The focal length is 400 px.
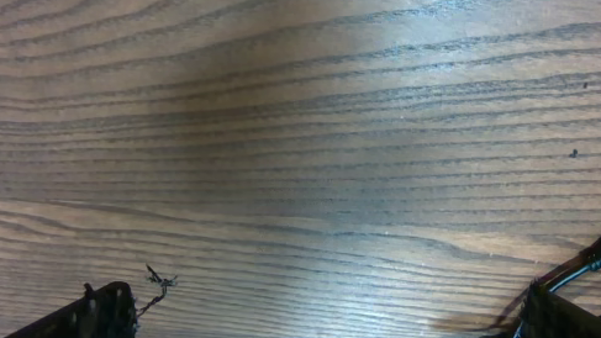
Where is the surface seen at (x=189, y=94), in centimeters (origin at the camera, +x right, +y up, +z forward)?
(-5.0, 3.4, 18.6)

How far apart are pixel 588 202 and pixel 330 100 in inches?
5.31

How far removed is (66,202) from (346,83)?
15.1 cm

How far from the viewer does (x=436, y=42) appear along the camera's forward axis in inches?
6.60

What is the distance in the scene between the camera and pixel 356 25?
0.169 metres

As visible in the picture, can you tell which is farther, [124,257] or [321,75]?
[124,257]

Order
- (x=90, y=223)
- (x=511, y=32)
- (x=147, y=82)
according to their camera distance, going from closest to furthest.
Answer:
(x=511, y=32) < (x=147, y=82) < (x=90, y=223)

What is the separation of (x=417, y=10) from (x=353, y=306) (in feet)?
0.493

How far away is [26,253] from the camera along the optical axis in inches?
8.71

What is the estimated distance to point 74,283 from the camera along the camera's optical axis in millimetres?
225

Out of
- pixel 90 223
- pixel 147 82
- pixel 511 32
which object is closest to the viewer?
pixel 511 32

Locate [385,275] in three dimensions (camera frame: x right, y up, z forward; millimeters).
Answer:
(44, -55, 206)

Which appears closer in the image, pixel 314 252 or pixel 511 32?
pixel 511 32

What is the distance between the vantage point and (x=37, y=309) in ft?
0.762

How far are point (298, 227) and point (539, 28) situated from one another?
0.142 m

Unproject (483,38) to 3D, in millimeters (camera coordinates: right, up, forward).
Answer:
(78, 56, 165)

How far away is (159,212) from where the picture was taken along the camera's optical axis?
0.677ft

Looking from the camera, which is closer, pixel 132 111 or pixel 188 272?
pixel 132 111

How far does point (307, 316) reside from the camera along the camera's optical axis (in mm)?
218

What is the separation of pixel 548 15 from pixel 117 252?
0.233m

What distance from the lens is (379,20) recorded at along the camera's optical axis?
0.550ft

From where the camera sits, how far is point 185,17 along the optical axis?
175 mm

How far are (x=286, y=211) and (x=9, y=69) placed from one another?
0.463 ft
